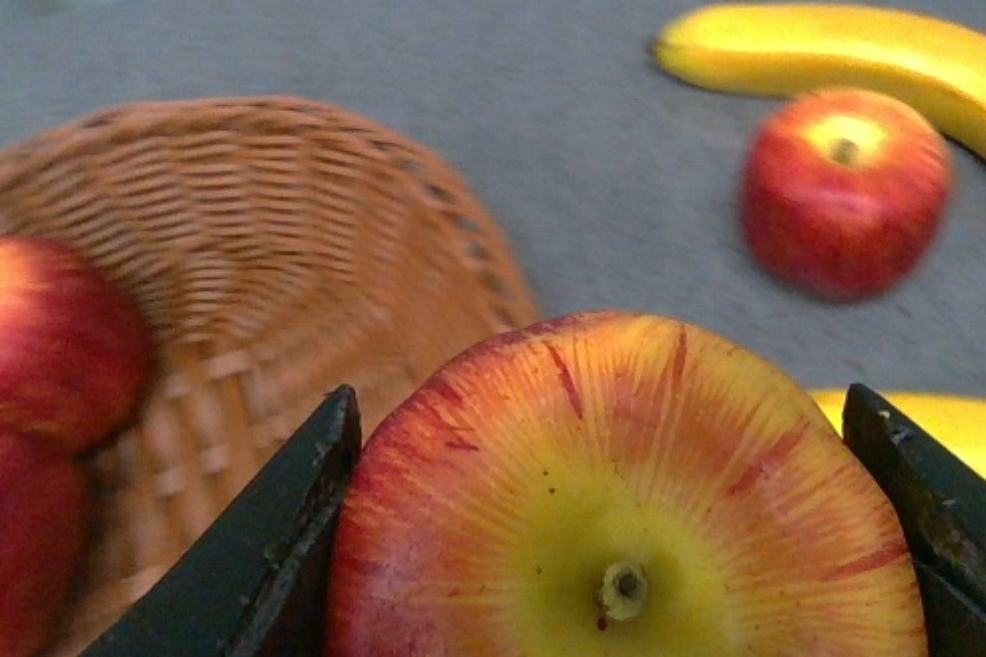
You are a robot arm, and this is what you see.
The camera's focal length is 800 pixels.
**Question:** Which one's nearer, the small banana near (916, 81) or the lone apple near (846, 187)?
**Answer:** The lone apple

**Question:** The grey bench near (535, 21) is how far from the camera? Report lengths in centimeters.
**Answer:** Approximately 42.1 centimetres

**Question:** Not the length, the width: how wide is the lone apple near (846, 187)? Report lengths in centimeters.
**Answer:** Approximately 6.5 centimetres

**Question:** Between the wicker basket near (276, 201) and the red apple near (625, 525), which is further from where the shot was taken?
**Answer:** The wicker basket

